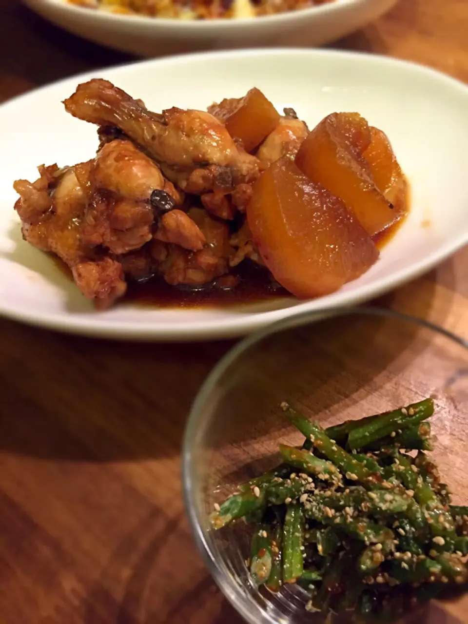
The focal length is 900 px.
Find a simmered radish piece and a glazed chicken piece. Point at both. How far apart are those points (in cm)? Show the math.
Simmered radish piece: at (305, 233), depth ≈ 38.3 cm
Glazed chicken piece: at (168, 137), depth ≈ 39.0 cm
Gap in the image plane ≈ 7.2 cm
Depth gap = 39.0 − 38.3 = 0.7 cm
Total distance = √(gap in the image plane² + depth gap²) = √(7.2² + 0.7²) = 7.2 cm
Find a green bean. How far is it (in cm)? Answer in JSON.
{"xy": [364, 501], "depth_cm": 31.4}
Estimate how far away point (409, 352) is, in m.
0.345
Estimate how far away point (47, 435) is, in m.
0.376
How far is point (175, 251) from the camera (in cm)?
40.7
